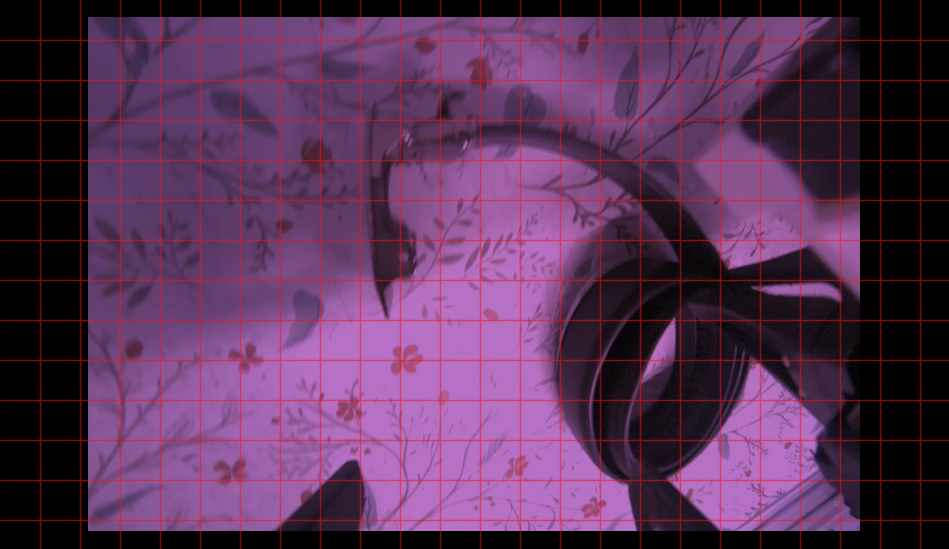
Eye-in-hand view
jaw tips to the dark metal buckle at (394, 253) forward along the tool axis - 7 centimetres.
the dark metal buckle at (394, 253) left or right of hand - Left.
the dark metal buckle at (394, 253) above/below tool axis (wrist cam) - 4 centimetres up.
